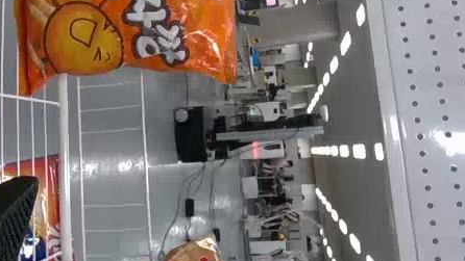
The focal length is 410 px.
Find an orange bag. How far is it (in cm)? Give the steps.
Position in the image: (147, 3)
Edge pixels: (16, 16), (234, 4)
Size in pixels = sqrt((234 - 16)**2 + (16 - 4)**2) = 218 px
Real size ~ 22.0 cm
Depth = focal length * real size / size in pixels = 410 * 22.0 / 218 = 41.4 cm
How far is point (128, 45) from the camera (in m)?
0.403
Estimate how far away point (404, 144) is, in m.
0.387
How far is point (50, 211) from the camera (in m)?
0.447
